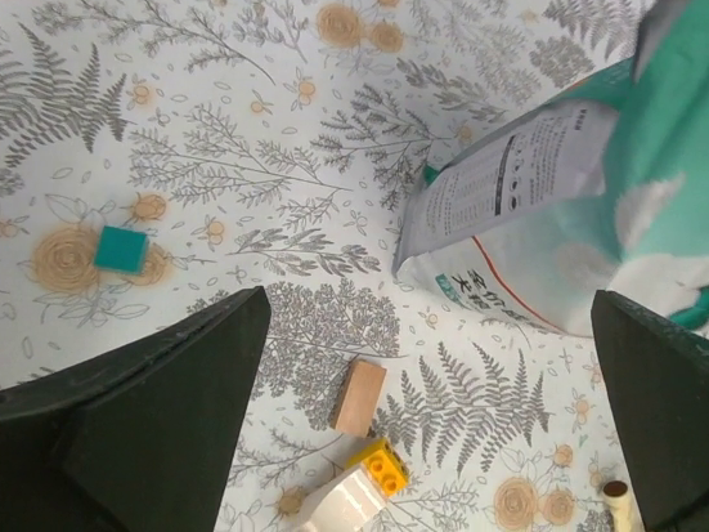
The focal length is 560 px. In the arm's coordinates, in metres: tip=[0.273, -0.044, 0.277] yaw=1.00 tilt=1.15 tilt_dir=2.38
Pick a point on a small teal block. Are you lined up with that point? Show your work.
Small teal block: at (121, 251)
Spot straight below the gripper: (283, 337)
Offset right in the image ≈ -0.106 m
Offset up in the image ≈ 0.050 m
Image right, in the arm's axes = (cos(yaw), sin(yaw)) = (cos(1.00), sin(1.00)) = (0.540, 0.841)
Image up, in the arm's axes = (-sin(yaw), cos(yaw)) = (-0.841, 0.540)
Move = offset right × image right + offset up × image up = -0.106 × (0.540, 0.841) + 0.050 × (-0.841, 0.540) = (-0.099, -0.062) m
Target = tip + move = (0.273, -0.044) + (-0.099, -0.062) = (0.174, -0.106) m
Length of the move = √((-0.099)² + (-0.062)²) = 0.117 m
Lined up (within 0.02 m)? 0.117 ≥ 0.02, so no
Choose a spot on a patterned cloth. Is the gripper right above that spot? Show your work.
Patterned cloth: at (196, 77)
Spot straight below the gripper: (283, 337)
Offset right in the image ≈ -0.076 m
Offset up in the image ≈ 0.184 m
Image right, in the arm's axes = (cos(yaw), sin(yaw)) = (cos(1.00), sin(1.00)) = (0.540, 0.841)
Image up, in the arm's axes = (-sin(yaw), cos(yaw)) = (-0.841, 0.540)
Move = offset right × image right + offset up × image up = -0.076 × (0.540, 0.841) + 0.184 × (-0.841, 0.540) = (-0.196, 0.035) m
Target = tip + move = (0.273, -0.044) + (-0.196, 0.035) = (0.077, -0.009) m
Length of the move = √((-0.196)² + 0.035²) = 0.199 m
Lined up (within 0.02 m)? 0.199 ≥ 0.02, so no
